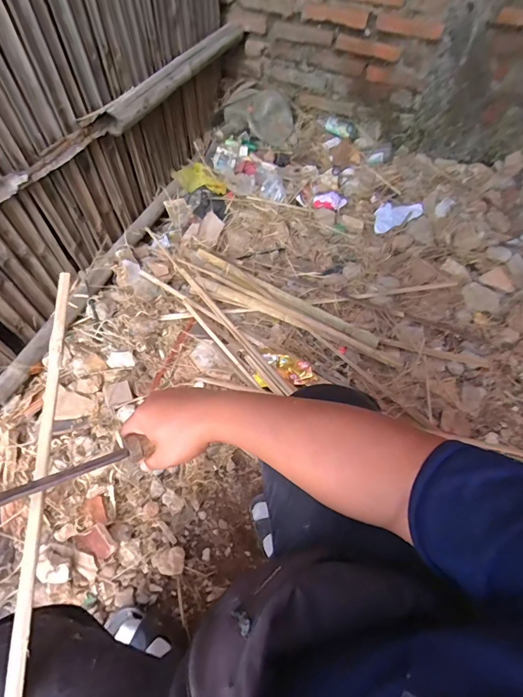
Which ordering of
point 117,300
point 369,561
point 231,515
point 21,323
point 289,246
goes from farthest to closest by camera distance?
point 289,246 > point 117,300 > point 21,323 > point 231,515 > point 369,561

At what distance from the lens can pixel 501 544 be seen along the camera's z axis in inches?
10.30

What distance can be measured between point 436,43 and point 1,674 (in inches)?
70.91

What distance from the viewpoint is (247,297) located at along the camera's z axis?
102.2 centimetres

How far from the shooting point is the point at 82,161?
927 mm

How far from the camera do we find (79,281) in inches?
38.90

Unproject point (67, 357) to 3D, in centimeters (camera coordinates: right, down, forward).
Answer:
(-44.6, 2.0, 88.7)

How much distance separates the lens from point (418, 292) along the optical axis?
1066 millimetres

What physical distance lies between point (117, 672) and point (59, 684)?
0.049 m

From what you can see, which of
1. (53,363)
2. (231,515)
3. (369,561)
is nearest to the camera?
(369,561)

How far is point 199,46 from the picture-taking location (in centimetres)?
120.3

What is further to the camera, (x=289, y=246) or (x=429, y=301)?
(x=289, y=246)

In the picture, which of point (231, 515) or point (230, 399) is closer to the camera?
point (230, 399)

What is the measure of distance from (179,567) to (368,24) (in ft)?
5.354

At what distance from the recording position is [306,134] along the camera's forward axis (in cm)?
150.2

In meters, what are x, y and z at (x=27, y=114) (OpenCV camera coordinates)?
(-0.466, -0.467, 0.769)

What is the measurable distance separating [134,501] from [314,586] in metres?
0.565

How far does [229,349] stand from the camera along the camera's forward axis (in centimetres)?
94.5

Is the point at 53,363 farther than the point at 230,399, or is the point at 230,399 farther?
the point at 53,363

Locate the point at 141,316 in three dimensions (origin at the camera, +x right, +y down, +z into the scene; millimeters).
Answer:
(-302, -81, 974)

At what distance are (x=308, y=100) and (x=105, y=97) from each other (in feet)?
2.818

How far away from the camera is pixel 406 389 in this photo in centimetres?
92.8

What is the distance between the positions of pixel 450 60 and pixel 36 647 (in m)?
1.762
